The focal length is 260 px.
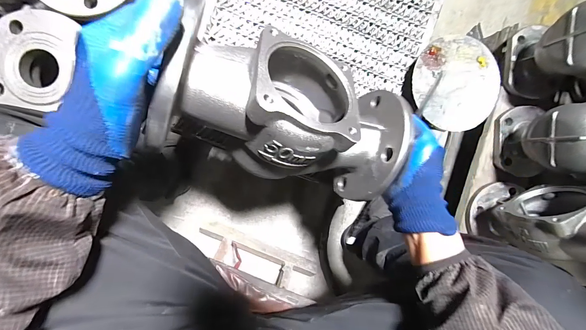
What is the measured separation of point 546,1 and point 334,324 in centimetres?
98.6

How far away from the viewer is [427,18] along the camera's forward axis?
0.49 m

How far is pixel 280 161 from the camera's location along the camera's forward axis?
0.29 metres

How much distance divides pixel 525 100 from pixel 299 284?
69.4 cm

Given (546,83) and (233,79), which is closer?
(233,79)

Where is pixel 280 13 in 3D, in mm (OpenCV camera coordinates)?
(-22, -271, 468)

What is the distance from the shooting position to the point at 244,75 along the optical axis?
250 mm

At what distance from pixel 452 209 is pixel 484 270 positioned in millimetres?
440

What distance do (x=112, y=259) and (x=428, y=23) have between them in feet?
2.01

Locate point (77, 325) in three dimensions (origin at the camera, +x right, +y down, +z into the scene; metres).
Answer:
(-0.204, 0.151, 0.246)

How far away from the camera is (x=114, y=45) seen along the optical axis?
16.2 cm

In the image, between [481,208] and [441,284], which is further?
[481,208]

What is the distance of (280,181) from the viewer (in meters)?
0.68

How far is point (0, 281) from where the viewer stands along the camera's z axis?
0.17 metres

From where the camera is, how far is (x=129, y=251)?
0.28 meters

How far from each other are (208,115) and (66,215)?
0.14m

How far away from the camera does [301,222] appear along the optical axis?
69.8cm

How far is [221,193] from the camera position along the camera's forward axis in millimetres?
667

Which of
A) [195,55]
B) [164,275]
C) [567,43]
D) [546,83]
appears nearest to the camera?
[195,55]

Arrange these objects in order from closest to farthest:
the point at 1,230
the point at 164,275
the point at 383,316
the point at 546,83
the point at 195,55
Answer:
the point at 1,230, the point at 195,55, the point at 164,275, the point at 383,316, the point at 546,83

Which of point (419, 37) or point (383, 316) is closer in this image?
point (383, 316)

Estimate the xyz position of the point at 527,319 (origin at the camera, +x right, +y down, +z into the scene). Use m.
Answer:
(0.209, 0.138, 0.232)

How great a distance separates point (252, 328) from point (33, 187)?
27.8 cm
